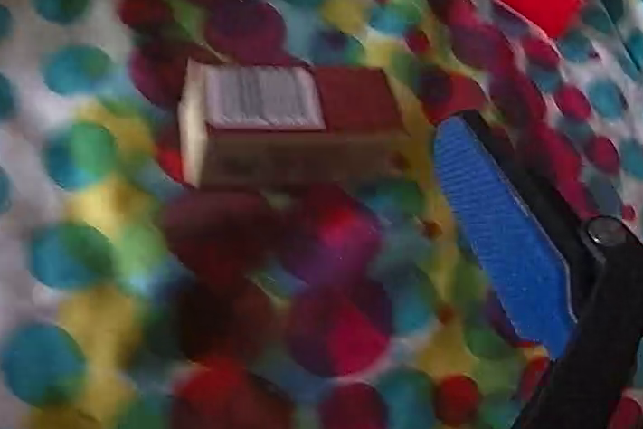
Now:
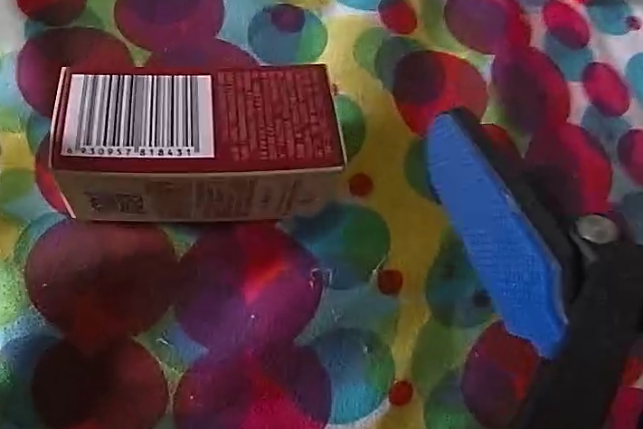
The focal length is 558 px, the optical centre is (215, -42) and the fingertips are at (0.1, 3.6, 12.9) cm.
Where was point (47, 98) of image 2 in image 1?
[162, 91]
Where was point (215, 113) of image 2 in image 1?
[320, 95]
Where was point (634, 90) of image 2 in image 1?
[594, 105]
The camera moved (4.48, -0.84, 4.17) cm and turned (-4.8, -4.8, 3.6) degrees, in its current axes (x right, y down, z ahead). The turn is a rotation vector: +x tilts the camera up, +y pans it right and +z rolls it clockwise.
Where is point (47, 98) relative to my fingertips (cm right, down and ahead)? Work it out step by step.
Match in image 1: (162, 91)
Lens distortion: small
With the camera's turn undone = (162, 91) rotated by (4.8, 4.8, -3.6) degrees = (216, 44)
Shift in x = 216 - 47 = 169 px
Pixels from centre = 216 - 215 = 1 px
Depth = (focal length · move right - pixels from centre · move ahead) / shift = (558 · 4.48 - 1 · 4.17) / 169 = (2499.84 - 4.17) / 169 = 2495.67 / 169 = 14.8 cm
Right of the camera ≈ -4.7 cm
Down from the camera ≈ 3.9 cm
Offset = (right, down, depth) - fingertips = (-4.7, 3.9, 14.8) - (0.1, 3.6, 12.9) = (-4.8, 0.3, 1.9) cm
Between the fingers? no
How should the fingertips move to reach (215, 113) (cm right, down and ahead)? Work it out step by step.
Match in image 1: (320, 95)
Lens distortion: small
With the camera's turn undone = (320, 95) rotated by (4.8, 4.8, -3.6) degrees = (374, 40)
Shift in x = 374 - 215 = 159 px
Pixels from centre = 374 - 215 = 159 px
Depth = (focal length · move right - pixels from centre · move ahead) / shift = (558 · 4.48 - 159 · 4.17) / 159 = (2499.84 - 663.03) / 159 = 1836.81 / 159 = 11.6 cm
Right of the camera = (x - centre x) · depth / focal length = (215 - 215) · 11.6 / 558 = 0.0 cm
Down from the camera = (y - centre y) · depth / focal length = (113 - (-42)) · 11.6 / 558 = 3.2 cm
Offset = (right, down, depth) - fingertips = (0.0, 3.2, 11.6) - (0.1, 3.6, 12.9) = (-0.1, -0.4, -1.3) cm
Between the fingers? yes
